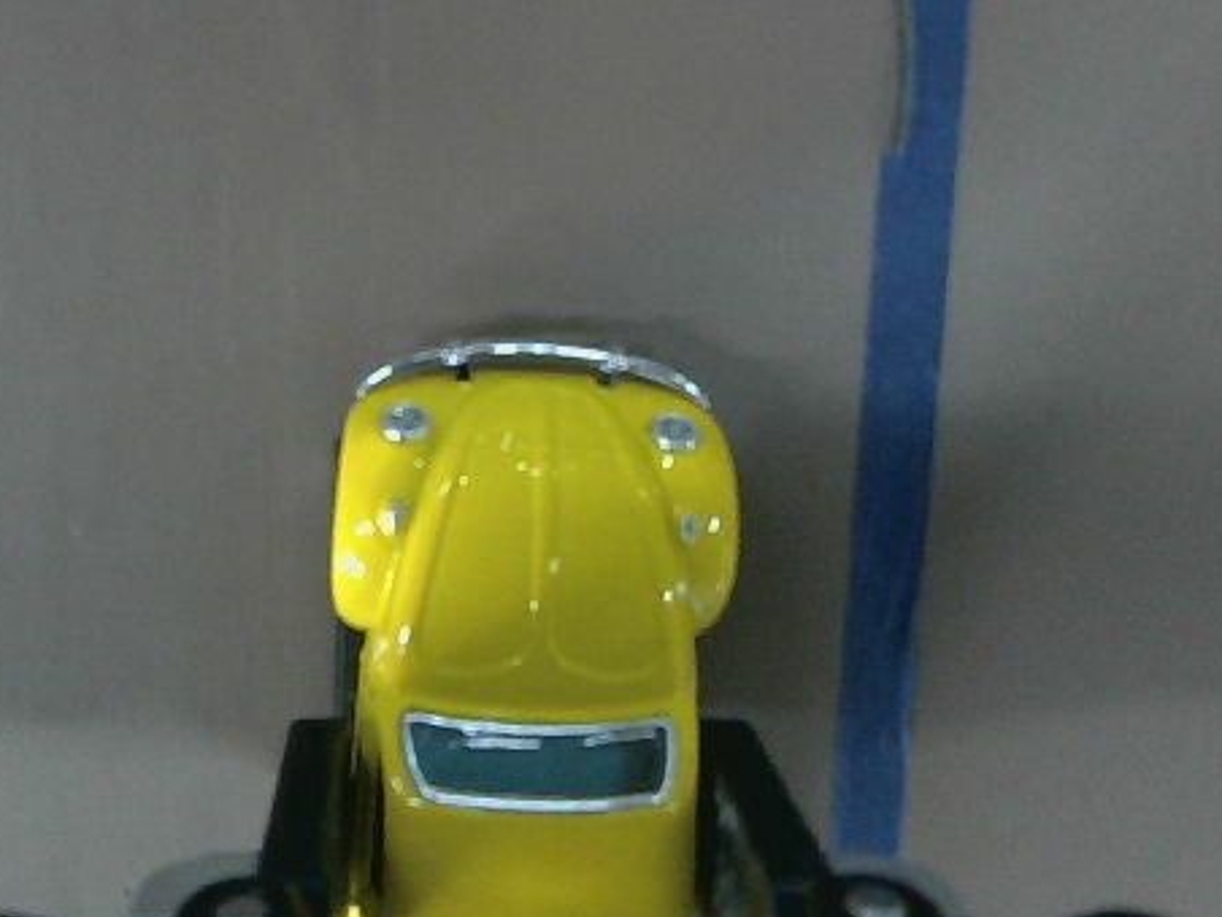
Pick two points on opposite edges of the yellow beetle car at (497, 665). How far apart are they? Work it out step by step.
True size ≈ 3.7 cm
Endpoints: (358, 665), (693, 665)
Apparent size = 693 − 358 = 335 px
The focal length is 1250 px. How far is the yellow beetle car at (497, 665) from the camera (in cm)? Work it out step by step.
Depth = focal length × true size / apparent size = 1250 × 3.7 / 335 = 13.8 cm
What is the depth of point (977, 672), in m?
0.176
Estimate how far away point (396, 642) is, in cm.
13.9
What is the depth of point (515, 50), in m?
0.160
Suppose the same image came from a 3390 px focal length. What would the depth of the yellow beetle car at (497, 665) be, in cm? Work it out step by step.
Depth = focal length × true size / apparent size = 3390 × 3.7 / 335 = 37.4 cm
